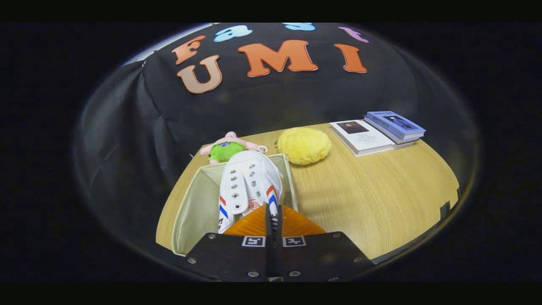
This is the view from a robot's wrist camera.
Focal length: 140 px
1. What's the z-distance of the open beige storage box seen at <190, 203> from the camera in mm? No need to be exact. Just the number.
203
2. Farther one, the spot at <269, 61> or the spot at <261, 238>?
spot at <269, 61>
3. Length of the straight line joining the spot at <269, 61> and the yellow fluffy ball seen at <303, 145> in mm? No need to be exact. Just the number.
527
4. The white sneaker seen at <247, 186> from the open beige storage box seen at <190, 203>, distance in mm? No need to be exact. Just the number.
142
